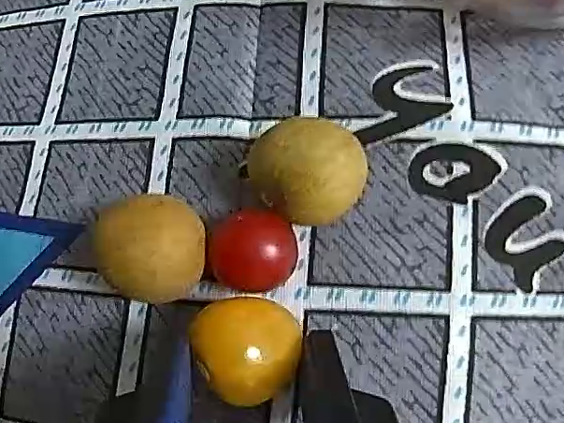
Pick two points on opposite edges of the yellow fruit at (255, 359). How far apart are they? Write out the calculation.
True span ~ 2.2 cm
Endpoints: (226, 300), (273, 394)
Span in the image = sqrt((273 - 226)**2 + (394 - 300)**2) = 105 px
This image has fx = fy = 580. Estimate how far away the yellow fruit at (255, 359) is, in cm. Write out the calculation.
Distance from the camera = focal length * true span / span in the image = 580 * 2.2 / 105 = 12.2 cm
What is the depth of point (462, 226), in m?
0.13
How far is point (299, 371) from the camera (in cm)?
11.4
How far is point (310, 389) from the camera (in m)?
0.10
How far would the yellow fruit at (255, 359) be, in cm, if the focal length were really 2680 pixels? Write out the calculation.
Distance from the camera = focal length * true span / span in the image = 2680 * 2.2 / 105 = 56.2 cm
